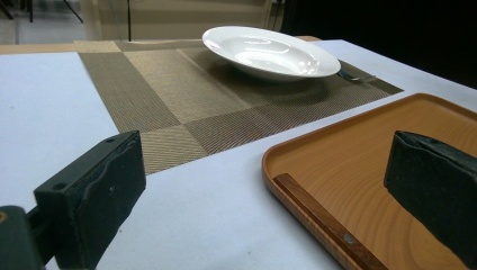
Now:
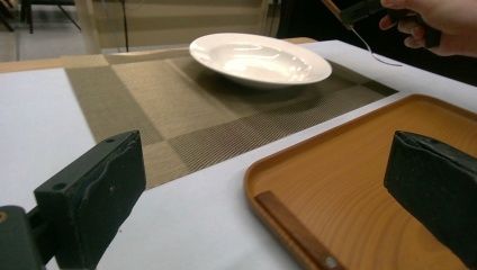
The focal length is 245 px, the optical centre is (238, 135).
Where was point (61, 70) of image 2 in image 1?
[74, 54]
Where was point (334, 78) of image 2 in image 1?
[341, 75]
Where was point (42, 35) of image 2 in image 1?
[42, 24]
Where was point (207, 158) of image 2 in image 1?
[223, 142]
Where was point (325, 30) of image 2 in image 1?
[328, 31]
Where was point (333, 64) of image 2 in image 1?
[340, 61]
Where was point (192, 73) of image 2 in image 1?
[203, 64]
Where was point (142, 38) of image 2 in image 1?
[145, 31]
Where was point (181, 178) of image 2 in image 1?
[200, 159]
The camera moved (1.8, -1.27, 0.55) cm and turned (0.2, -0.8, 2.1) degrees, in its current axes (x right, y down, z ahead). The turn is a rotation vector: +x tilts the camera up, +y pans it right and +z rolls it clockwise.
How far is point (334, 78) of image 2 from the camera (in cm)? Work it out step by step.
In image 1: (341, 75)
Lens distortion: small
With the camera's turn undone = (341, 75) rotated by (-0.2, 0.8, -2.1) degrees = (343, 72)
Shift in x = 343 − 334 = 9 px, too small to triangulate
Estimated depth ≈ 43.4 cm
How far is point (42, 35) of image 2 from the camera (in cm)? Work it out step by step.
In image 1: (42, 24)
Lens distortion: small
With the camera's turn undone = (42, 24) rotated by (-0.2, 0.8, -2.1) degrees = (44, 33)
Shift in x = 44 − 42 = 2 px, too small to triangulate
Estimated depth ≈ 236.3 cm
